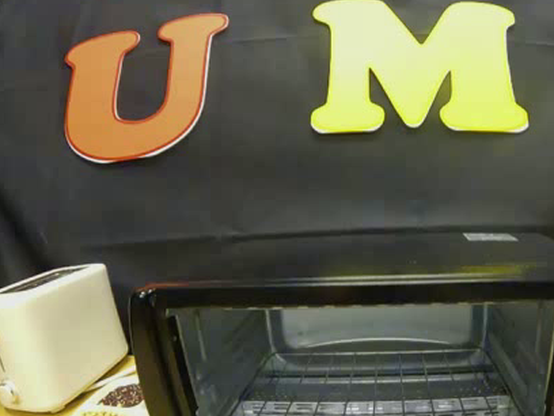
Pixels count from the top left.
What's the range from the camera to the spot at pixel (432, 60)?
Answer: I'd say 62.7cm.
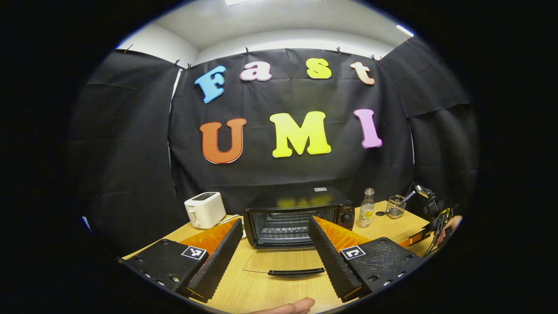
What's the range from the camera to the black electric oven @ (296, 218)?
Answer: I'd say 55.6cm.
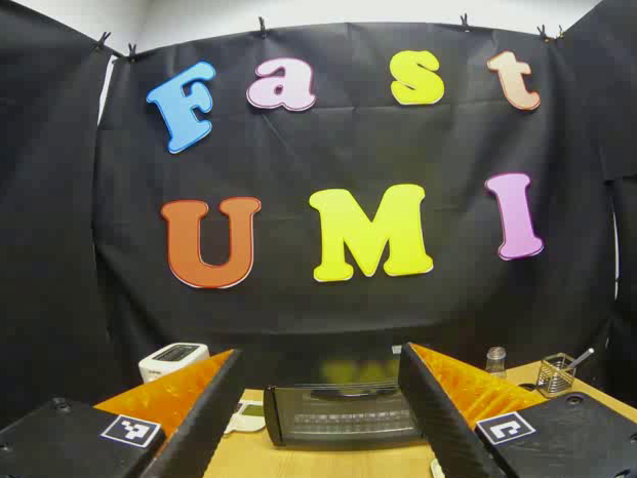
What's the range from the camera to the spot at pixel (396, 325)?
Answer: I'd say 89.2cm.
